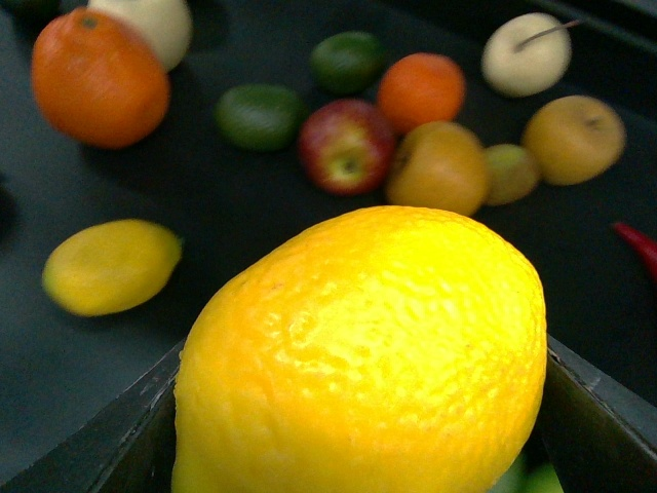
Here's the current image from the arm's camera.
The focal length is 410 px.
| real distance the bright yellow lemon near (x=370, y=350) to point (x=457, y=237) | 2.8 cm |
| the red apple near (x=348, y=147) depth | 31.9 cm |
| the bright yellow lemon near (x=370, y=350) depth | 6.2 cm |
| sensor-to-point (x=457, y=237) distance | 7.6 cm |
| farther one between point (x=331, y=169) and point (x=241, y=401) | point (x=331, y=169) |
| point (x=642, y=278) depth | 39.7 cm |
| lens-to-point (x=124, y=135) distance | 31.8 cm |
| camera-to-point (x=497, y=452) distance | 6.7 cm |
